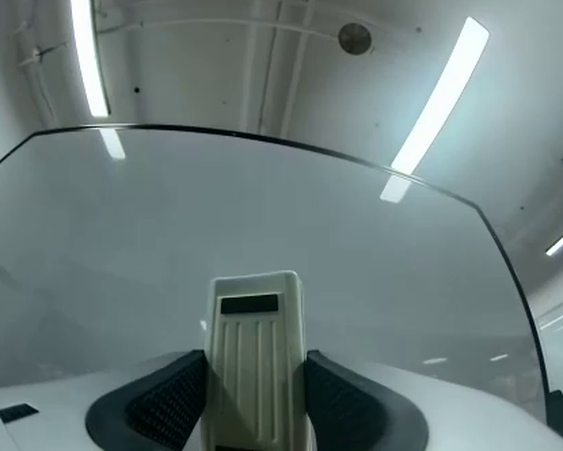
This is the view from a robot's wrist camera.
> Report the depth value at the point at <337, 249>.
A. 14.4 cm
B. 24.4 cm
B. 24.4 cm
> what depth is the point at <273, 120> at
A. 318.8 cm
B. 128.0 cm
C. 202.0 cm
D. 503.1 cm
C. 202.0 cm
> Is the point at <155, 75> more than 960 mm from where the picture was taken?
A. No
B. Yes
B. Yes
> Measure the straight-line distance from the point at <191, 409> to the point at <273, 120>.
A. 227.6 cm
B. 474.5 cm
A. 227.6 cm
